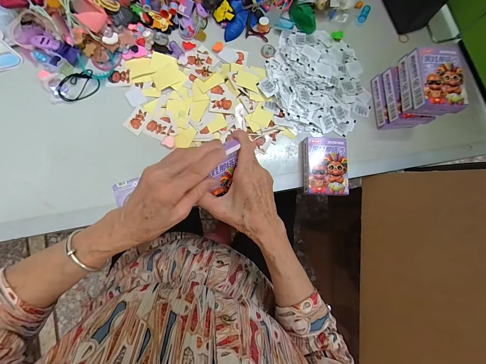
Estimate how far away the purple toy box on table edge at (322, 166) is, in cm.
37.6
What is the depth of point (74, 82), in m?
0.350
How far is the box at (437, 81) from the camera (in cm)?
33.8
